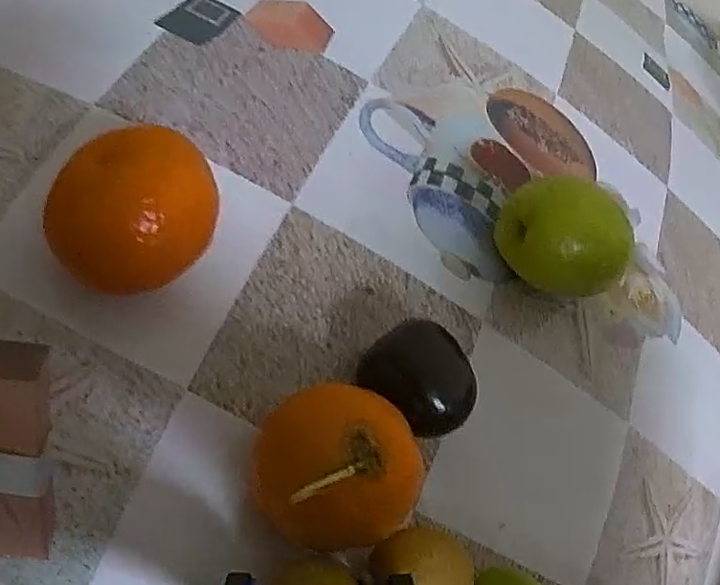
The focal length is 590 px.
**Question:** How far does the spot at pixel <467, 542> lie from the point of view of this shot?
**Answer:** About 14.6 cm.

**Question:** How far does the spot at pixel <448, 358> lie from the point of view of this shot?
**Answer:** About 13.9 cm.

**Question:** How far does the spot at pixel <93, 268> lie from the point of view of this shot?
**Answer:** About 11.5 cm.

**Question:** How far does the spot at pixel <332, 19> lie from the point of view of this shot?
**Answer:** About 20.0 cm.

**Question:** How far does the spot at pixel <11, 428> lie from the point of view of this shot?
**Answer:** About 11.4 cm.

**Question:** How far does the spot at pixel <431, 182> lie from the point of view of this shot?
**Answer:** About 18.7 cm.

